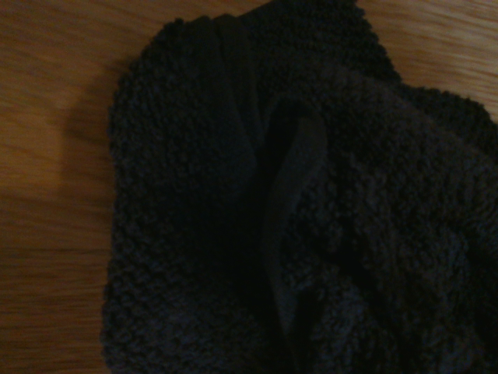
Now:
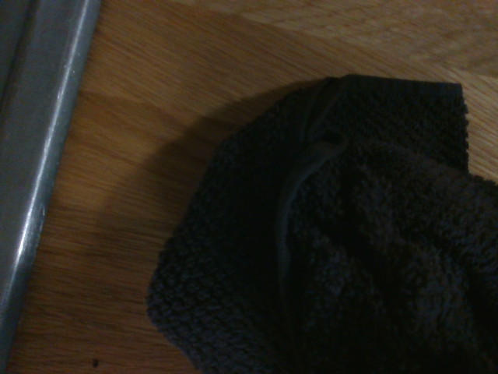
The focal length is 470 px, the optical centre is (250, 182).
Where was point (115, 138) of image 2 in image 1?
out of view
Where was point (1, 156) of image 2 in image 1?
out of view
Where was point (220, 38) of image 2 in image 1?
out of view
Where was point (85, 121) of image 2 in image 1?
out of view
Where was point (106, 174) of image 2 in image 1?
out of view
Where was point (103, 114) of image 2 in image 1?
out of view
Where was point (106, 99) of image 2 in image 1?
out of view
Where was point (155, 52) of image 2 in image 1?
out of view
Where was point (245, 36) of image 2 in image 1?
out of view
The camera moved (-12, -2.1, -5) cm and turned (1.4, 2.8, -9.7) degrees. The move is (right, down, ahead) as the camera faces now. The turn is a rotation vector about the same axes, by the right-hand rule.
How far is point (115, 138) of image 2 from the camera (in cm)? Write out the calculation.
Same point in image 1: out of view, so can't triangulate
Estimated depth ~ 19.8 cm
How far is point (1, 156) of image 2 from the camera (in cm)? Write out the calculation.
Same point in image 1: out of view, so can't triangulate
Estimated depth ~ 17.8 cm
